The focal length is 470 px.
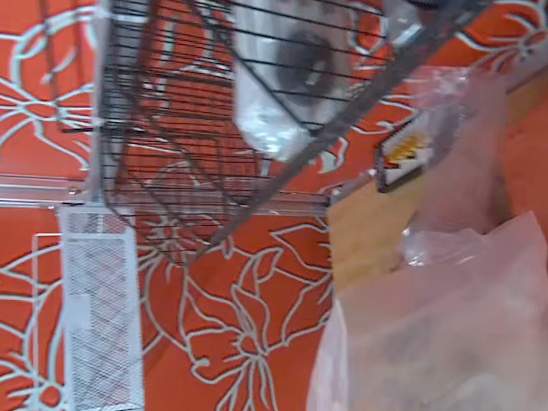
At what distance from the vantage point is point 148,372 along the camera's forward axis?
75.2cm

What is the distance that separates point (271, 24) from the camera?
28.1 cm

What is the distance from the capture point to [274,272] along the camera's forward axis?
869mm

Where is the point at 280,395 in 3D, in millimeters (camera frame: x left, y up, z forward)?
(-13, -314, 805)

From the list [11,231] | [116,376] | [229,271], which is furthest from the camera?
[229,271]

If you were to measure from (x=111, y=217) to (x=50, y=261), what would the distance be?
130mm

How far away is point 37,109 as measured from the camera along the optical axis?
558 millimetres

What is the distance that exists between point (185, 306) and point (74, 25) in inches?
18.51

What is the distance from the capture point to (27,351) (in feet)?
2.313

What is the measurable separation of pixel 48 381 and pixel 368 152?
565 millimetres

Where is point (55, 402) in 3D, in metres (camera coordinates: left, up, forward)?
(0.311, -0.268, 0.694)

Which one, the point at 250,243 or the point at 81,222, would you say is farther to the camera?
the point at 250,243

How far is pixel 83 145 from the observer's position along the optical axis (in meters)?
0.638

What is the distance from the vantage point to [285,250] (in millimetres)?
887

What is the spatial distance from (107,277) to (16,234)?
0.559 feet

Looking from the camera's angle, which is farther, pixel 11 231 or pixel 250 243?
pixel 250 243

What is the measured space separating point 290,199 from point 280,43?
62.5 centimetres

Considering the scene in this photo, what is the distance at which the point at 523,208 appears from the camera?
406 millimetres

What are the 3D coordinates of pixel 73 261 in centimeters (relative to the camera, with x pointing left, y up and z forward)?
(26.5, -7.5, 67.1)

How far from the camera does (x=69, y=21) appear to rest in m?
0.431

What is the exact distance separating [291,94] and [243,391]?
62.1cm

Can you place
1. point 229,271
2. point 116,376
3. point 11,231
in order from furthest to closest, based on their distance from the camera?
point 229,271, point 11,231, point 116,376

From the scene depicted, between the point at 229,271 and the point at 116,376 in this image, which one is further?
the point at 229,271
